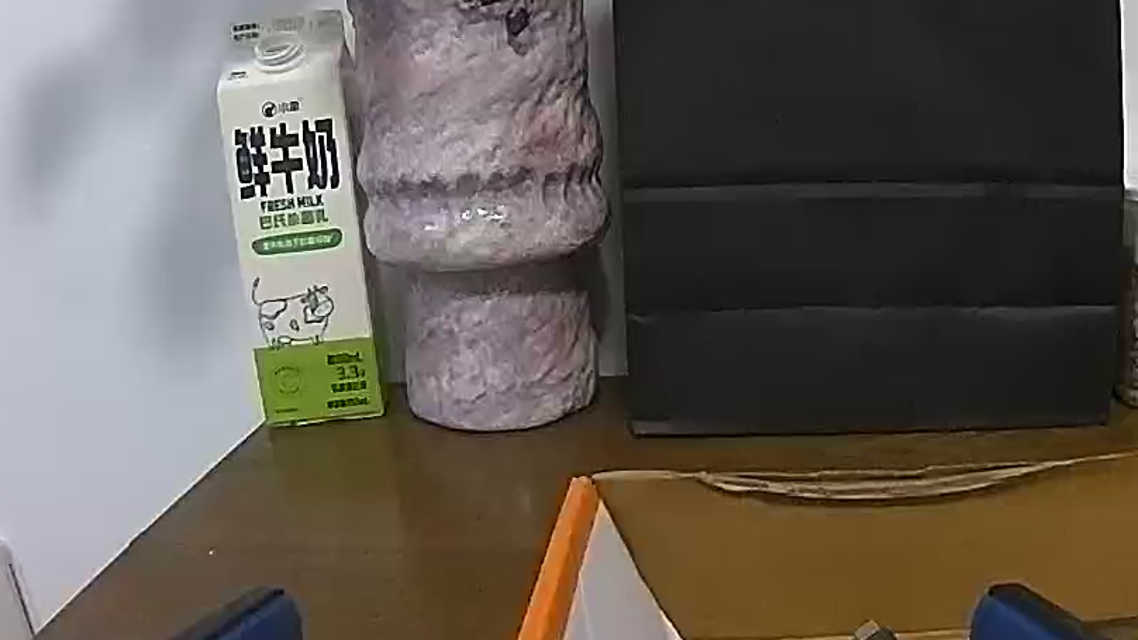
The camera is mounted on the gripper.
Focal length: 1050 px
To reach the milk carton seen at (299, 224), which way would the black paper bag seen at (866, 105) need to slide across the image, right or left? left
The milk carton seen at (299, 224) is the goal: which vertical direction on screen gets the black paper bag seen at (866, 105) there? down
